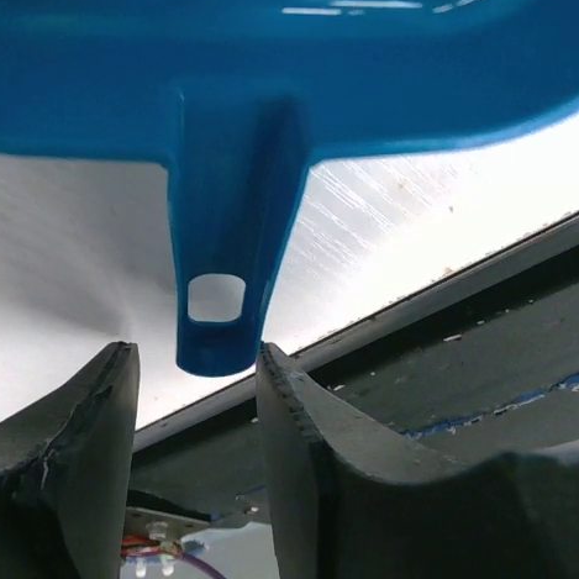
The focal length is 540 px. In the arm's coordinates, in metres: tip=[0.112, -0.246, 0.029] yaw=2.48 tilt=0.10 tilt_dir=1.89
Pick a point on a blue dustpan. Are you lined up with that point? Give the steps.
Blue dustpan: at (236, 84)
Spot straight below the gripper: (207, 360)
Error right in the picture ≈ 0.007 m
Error up in the picture ≈ 0.079 m
Picture right, in the arm's axes = (cos(yaw), sin(yaw)) = (cos(2.48), sin(2.48)) = (-0.789, 0.614)
Picture up, in the arm's axes = (-sin(yaw), cos(yaw)) = (-0.614, -0.789)
Move = error right × picture right + error up × picture up = 0.007 × (-0.789, 0.614) + 0.079 × (-0.614, -0.789) = (-0.054, -0.058) m
Goal = tip + move = (0.112, -0.246) + (-0.054, -0.058) = (0.058, -0.304) m
Length of the move = √((-0.054)² + (-0.058)²) = 0.079 m
Lined up (within 0.02 m)? 0.079 ≥ 0.02, so no
